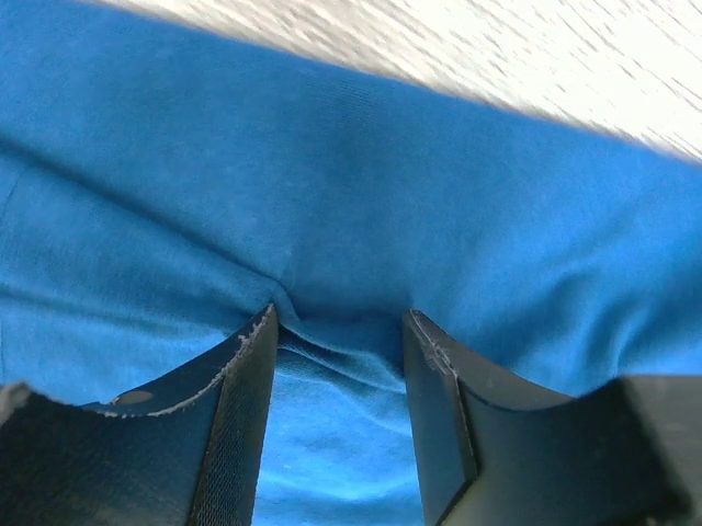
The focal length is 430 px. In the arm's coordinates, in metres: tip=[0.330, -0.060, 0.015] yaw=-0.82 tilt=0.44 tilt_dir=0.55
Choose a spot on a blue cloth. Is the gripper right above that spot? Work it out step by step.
Blue cloth: at (351, 197)
Going straight down, the gripper lands at: (342, 317)
Gap right in the image ~ 0.003 m
Gap up in the image ~ 0.043 m
Image right, in the arm's axes = (cos(yaw), sin(yaw)) = (cos(-0.82), sin(-0.82)) = (0.682, -0.731)
Image up, in the arm's axes = (-sin(yaw), cos(yaw)) = (0.731, 0.682)
Move = gap right * image right + gap up * image up = 0.003 * (0.682, -0.731) + 0.043 * (0.731, 0.682) = (0.033, 0.027) m
Target = tip + move = (0.330, -0.060) + (0.033, 0.027) = (0.363, -0.033) m
Distance to move = sqrt(0.033**2 + 0.027**2) = 0.043 m
Lined up (within 0.02 m)? 0.043 >= 0.02, so no
